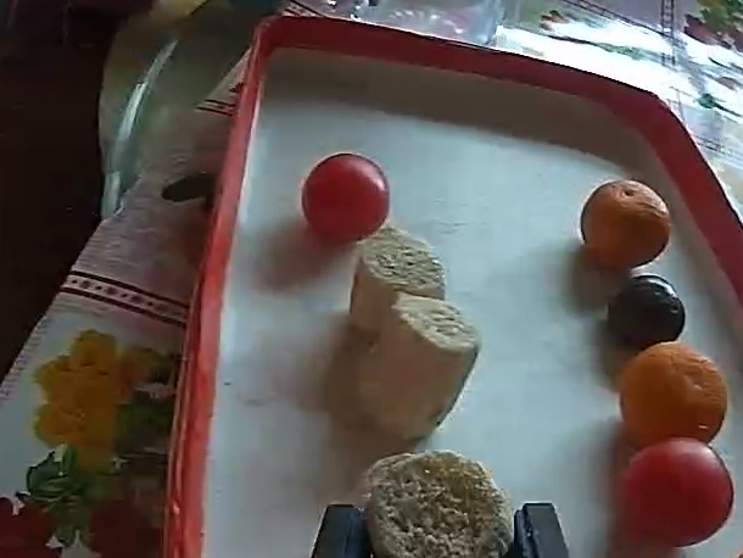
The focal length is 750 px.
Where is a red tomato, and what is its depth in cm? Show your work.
Position in the image: (672, 492)
Edge pixels: (676, 437), (676, 545)
Size in pixels = 545 - 437 = 108 px
True size: about 3.0 cm
Depth = focal length * true size / size in pixels = 750 * 3.0 / 108 = 20.8 cm
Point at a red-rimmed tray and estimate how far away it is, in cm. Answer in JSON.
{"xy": [490, 146], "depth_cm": 33.7}
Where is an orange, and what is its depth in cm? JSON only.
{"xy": [672, 388], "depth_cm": 22.0}
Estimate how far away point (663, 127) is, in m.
0.362
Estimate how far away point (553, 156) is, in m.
0.346
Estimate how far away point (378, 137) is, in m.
0.318
